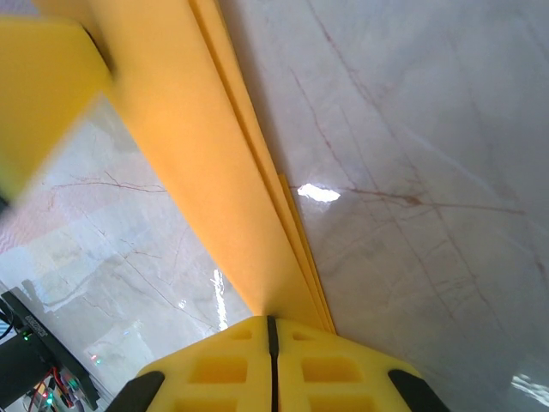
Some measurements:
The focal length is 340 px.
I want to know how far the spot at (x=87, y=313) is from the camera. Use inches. 8.8 inches
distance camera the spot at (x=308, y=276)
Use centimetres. 7.4 centimetres
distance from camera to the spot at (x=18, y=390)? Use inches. 14.3 inches
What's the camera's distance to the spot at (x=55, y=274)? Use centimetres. 23.3 centimetres
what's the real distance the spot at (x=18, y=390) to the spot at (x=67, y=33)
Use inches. 17.3 inches
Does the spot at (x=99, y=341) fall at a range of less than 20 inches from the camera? Yes
